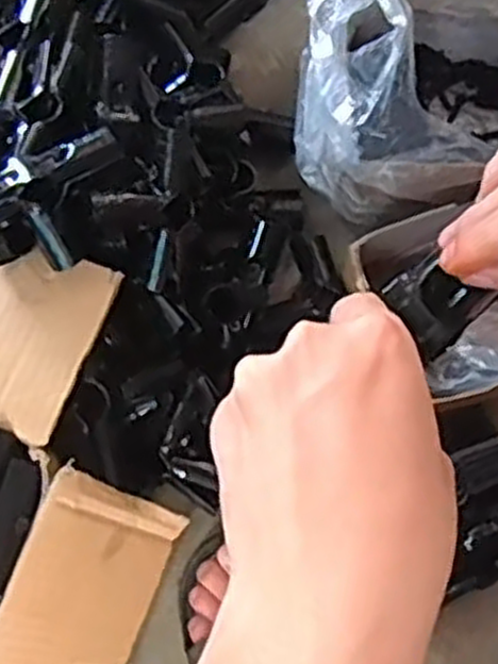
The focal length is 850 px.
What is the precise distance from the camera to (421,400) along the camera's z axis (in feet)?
0.901

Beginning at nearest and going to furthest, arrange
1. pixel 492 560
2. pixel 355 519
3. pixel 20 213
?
pixel 355 519
pixel 20 213
pixel 492 560

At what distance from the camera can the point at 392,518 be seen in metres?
0.247

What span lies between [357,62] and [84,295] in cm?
28.1

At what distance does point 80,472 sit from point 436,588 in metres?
0.394

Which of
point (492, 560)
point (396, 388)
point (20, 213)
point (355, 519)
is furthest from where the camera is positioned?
point (492, 560)

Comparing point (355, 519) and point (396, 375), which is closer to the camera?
point (355, 519)

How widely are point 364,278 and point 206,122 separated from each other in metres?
0.174

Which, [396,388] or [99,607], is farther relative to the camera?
[99,607]

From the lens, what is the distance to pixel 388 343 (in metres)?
0.277

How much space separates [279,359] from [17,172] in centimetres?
38.0

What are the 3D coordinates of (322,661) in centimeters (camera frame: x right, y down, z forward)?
(2.0, 8.7, 22.9)

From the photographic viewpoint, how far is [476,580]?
657 millimetres

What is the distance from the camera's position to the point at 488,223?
0.294 m

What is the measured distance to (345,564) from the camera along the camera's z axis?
0.238 m

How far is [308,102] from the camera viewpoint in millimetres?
704

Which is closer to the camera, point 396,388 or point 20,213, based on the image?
point 396,388

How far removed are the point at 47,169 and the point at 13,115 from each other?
6.9 centimetres

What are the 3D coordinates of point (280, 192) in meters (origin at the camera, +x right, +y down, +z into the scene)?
(0.029, -0.127, 0.760)

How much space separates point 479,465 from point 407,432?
0.425m

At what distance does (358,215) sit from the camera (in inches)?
28.84

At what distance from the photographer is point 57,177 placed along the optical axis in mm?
589

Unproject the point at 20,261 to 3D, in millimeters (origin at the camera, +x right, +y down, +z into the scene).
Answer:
(-168, -53, 629)
